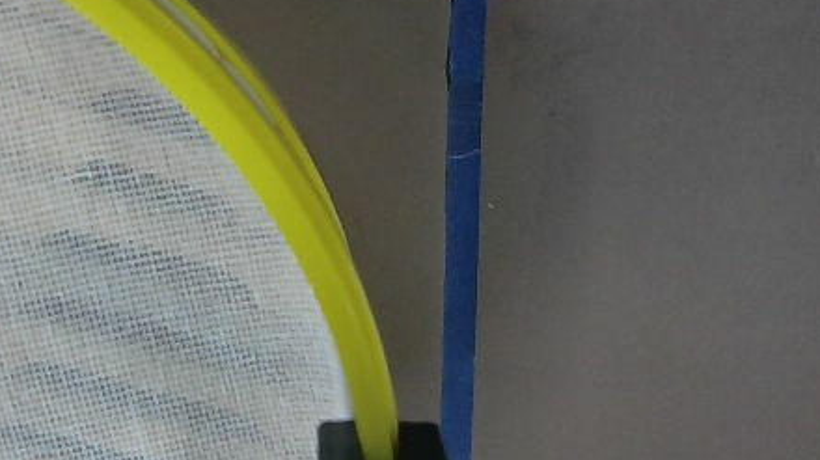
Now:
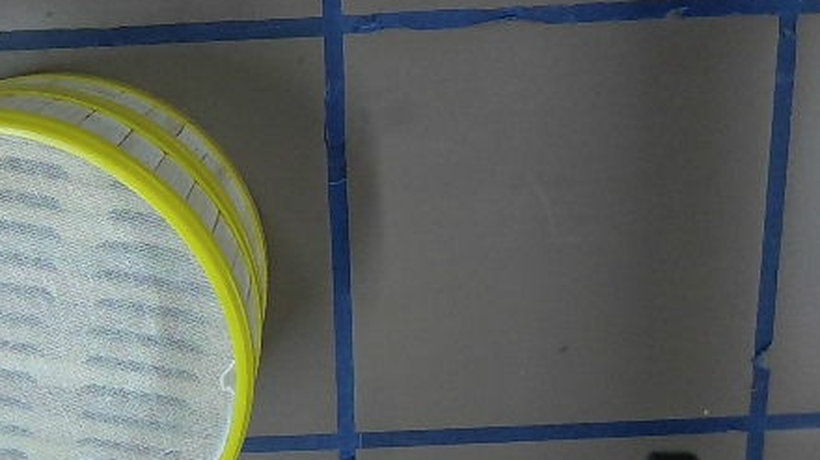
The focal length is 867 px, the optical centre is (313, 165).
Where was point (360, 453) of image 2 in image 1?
out of view
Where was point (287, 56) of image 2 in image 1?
out of view
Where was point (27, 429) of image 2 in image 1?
out of view
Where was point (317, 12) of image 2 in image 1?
out of view
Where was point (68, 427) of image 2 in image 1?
out of view
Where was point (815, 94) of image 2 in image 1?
out of view
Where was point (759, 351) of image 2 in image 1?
out of view
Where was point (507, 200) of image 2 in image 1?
[773, 200]
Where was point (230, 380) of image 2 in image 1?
out of view
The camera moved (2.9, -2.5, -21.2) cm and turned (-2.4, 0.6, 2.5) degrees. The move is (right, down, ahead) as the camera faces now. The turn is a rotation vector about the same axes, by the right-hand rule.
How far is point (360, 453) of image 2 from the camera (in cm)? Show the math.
In image 1: out of view, so can't triangulate
Depth by eye ≈ 50.5 cm
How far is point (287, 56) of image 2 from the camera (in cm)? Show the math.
In image 1: out of view, so can't triangulate
Depth by eye ≈ 45.5 cm
